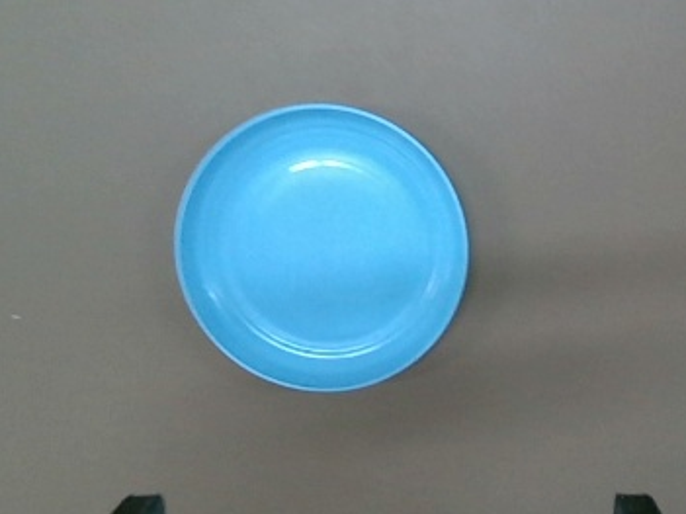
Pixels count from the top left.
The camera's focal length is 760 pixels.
**Hey, how wide's the blue plate @ <323, 235>?**
~197 millimetres

**What's the camera depth reading for the blue plate @ <323, 235>?**
~530 millimetres

